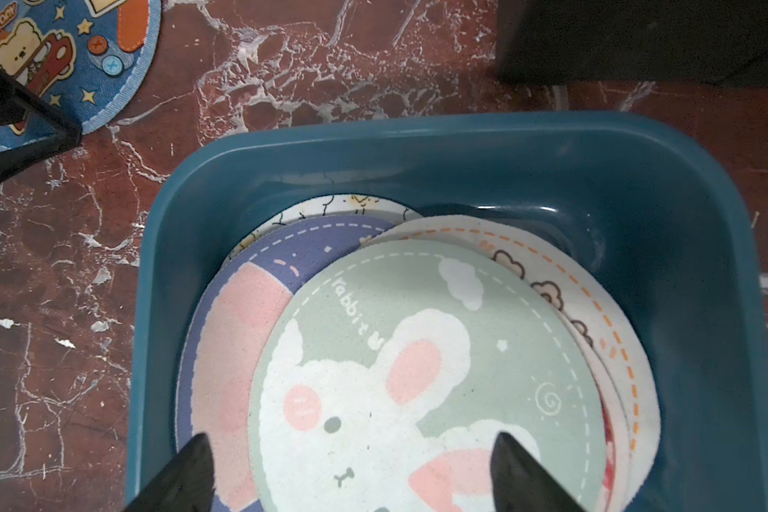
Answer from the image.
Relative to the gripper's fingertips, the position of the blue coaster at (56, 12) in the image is higher.
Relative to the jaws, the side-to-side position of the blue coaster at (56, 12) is 22.1 centimetres to the left.
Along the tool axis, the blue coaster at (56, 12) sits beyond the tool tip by 24.9 centimetres.
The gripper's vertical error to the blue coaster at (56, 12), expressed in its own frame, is 11.4 centimetres up.
